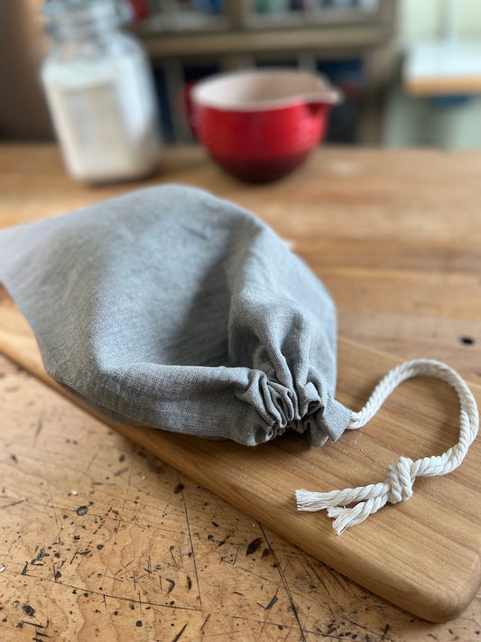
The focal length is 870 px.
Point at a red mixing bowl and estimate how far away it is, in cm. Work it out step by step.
Position in the image: (260, 118)
Opposite edges: (191, 125), (339, 98)
Span in pixels = √((339 - 191)² + (125 - 98)²) = 150 px
True span ≈ 20.0 cm
Distance = focal length · true span / span in pixels = 870 · 20.0 / 150 = 116.0 cm
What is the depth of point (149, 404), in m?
0.781
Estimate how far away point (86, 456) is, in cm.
82.8
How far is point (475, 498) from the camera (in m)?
0.757
